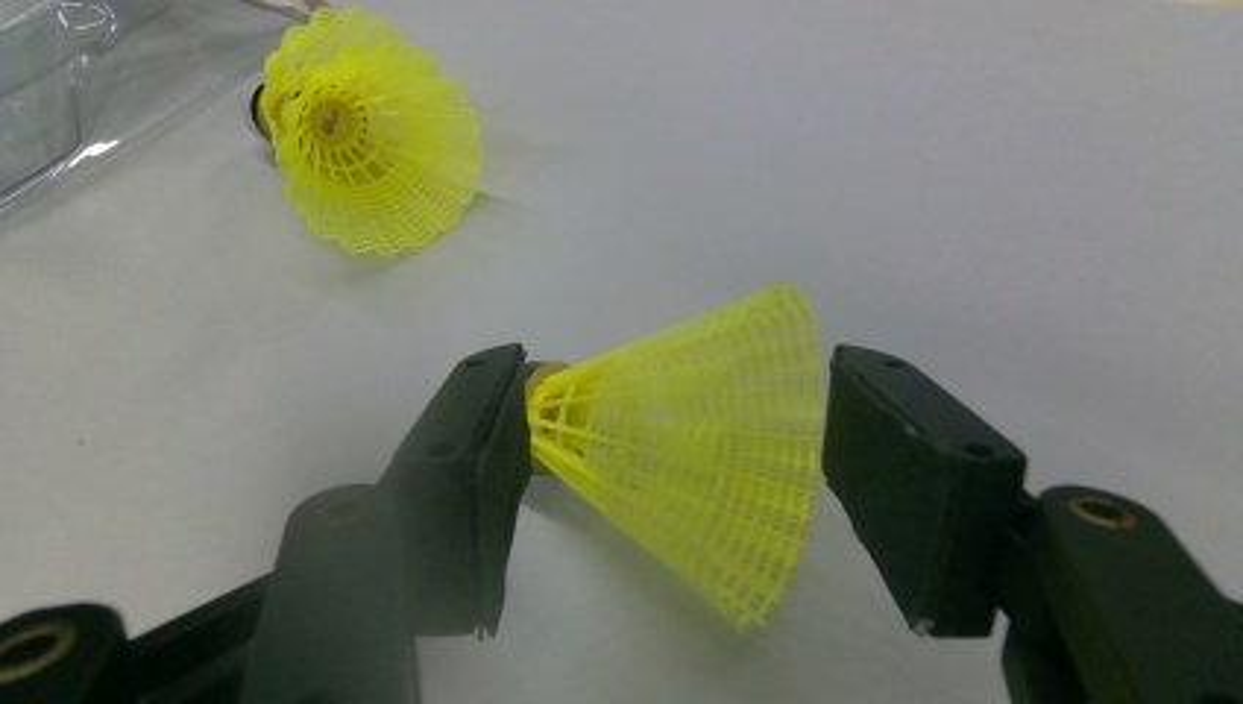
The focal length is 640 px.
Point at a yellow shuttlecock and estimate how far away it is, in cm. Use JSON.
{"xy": [367, 121], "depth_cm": 23.2}
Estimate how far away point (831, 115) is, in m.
0.23
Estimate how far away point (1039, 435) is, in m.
0.15
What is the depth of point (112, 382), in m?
0.20
